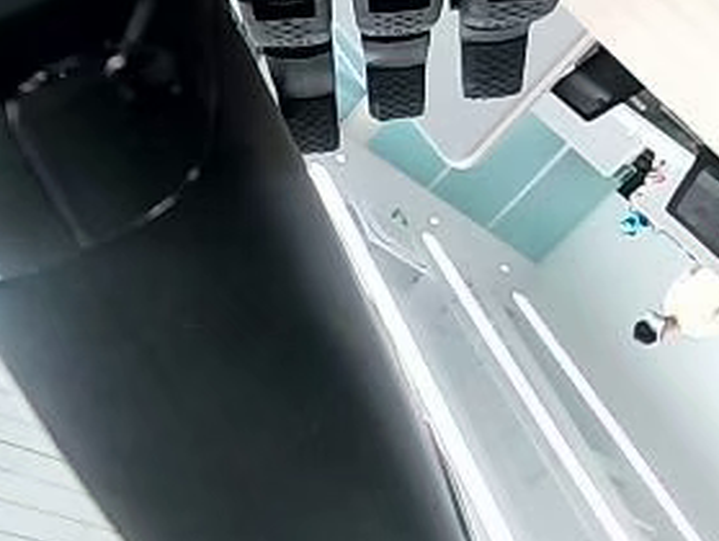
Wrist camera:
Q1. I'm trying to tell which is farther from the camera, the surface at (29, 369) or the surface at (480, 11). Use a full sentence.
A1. When the surface at (29, 369) and the surface at (480, 11) are compared by camera distance, the farther is the surface at (480, 11).

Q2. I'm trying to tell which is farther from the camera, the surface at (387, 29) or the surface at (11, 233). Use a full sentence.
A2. When the surface at (387, 29) and the surface at (11, 233) are compared by camera distance, the farther is the surface at (387, 29).

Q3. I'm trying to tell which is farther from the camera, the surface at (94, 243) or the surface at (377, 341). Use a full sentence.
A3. When the surface at (94, 243) and the surface at (377, 341) are compared by camera distance, the farther is the surface at (377, 341).

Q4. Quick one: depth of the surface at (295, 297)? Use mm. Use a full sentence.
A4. The surface at (295, 297) is at a depth of 69mm.

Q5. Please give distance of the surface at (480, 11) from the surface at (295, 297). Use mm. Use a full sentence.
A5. The distance of the surface at (480, 11) from the surface at (295, 297) is about 113mm.

